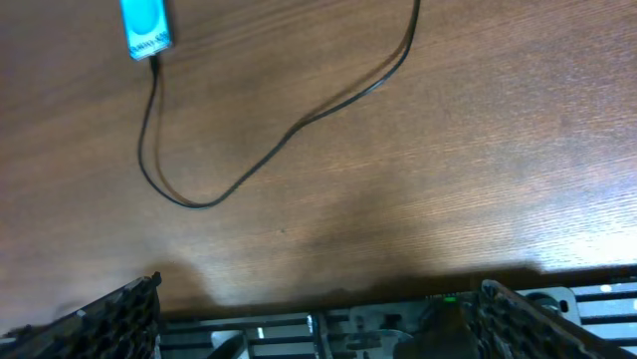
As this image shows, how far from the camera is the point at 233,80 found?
39.2cm

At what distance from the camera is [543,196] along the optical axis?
30.0cm

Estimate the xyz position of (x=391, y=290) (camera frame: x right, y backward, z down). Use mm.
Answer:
(81, -344, 119)

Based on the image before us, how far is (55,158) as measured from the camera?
1.600 feet

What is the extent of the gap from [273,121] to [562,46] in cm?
29.3

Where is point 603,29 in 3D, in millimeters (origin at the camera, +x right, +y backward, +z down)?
(254, -283, -131)

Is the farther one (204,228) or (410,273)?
(204,228)

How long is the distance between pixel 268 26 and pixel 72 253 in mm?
439

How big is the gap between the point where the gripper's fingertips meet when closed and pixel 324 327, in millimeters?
289

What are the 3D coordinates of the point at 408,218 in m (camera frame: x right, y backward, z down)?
(0.097, -0.337, 0.042)

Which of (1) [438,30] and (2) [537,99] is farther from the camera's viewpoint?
(1) [438,30]

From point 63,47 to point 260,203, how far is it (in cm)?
39.5

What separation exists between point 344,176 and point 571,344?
0.296 m

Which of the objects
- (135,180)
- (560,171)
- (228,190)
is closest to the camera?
(560,171)

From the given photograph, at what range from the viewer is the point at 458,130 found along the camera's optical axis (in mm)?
320

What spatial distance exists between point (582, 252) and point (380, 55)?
26.9cm

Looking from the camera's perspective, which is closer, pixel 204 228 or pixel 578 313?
pixel 578 313

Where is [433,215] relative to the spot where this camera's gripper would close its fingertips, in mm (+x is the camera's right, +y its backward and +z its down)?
(120, -235, 3)

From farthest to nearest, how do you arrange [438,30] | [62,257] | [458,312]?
[62,257]
[438,30]
[458,312]

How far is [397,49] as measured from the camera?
0.335m

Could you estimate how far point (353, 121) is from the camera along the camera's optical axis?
0.351 m

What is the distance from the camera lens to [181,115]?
0.417 m

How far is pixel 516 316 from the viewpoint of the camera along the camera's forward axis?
2.97 inches

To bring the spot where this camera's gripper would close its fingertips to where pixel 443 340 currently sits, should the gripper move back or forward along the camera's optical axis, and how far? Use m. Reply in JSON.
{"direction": "forward", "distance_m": 0.106}

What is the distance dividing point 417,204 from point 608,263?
17.2 centimetres

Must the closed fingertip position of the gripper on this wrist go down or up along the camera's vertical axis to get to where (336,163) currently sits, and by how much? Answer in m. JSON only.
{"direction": "up", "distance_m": 0.052}

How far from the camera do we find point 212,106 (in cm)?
40.2
